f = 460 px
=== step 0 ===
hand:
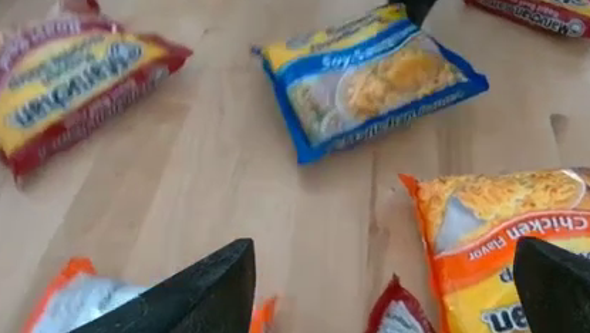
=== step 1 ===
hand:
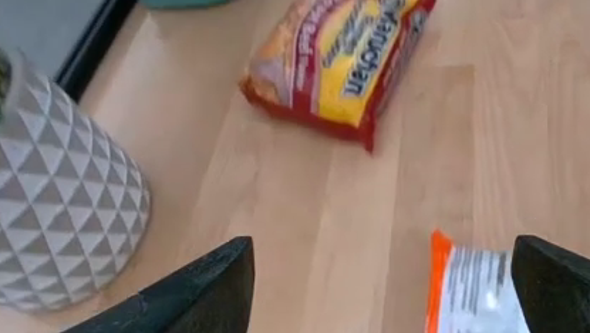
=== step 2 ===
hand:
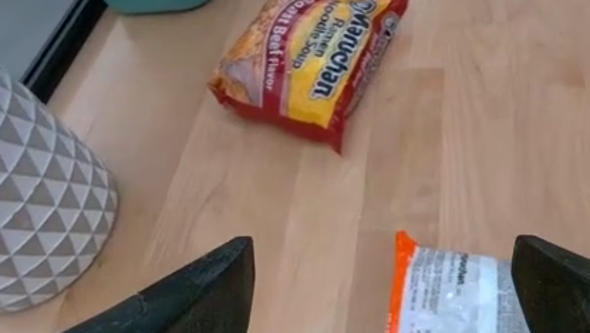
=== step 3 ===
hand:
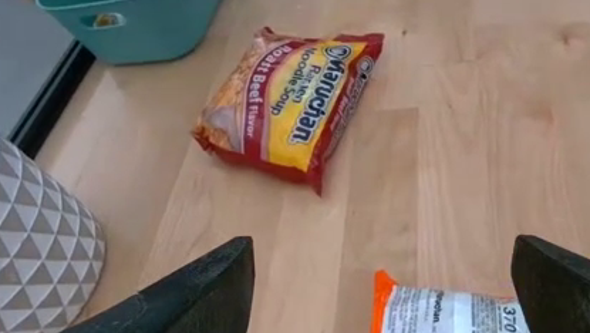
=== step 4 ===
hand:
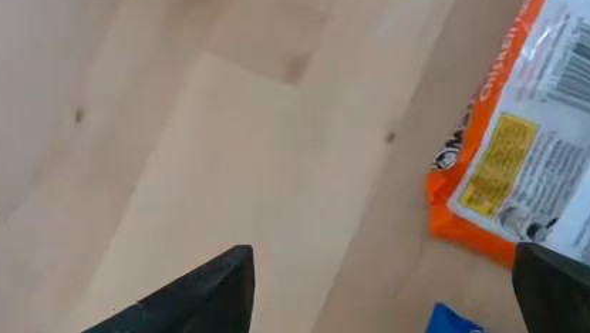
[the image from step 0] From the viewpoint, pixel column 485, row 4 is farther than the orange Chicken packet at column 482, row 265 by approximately 205 millimeters.
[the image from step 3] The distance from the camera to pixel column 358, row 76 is 354 millimeters.
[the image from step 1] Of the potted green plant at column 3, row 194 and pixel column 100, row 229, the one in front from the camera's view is the potted green plant at column 3, row 194.
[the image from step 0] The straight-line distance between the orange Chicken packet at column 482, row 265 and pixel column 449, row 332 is 40 millimeters.
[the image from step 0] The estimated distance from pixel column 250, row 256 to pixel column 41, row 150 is 259 millimeters.
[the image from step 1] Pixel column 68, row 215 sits 271 millimeters from the camera.
